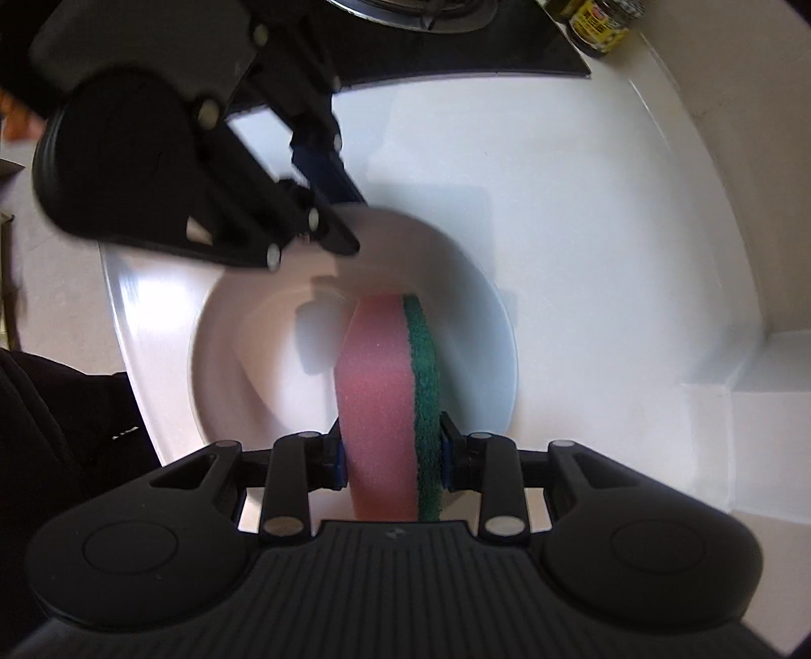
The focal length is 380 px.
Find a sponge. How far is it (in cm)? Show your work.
Position in the image: (386, 374)
Endpoints: (338, 408), (439, 407)
Span in pixels = √((439 − 338)² + (408 − 407)²) = 101 px
Physical span ≈ 2.8 cm
Depth = focal length × physical span ÷ span in pixels = 380 × 2.8 ÷ 101 = 10.5 cm
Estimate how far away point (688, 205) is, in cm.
33.6
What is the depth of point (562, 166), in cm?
29.5
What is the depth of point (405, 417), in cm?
10.2
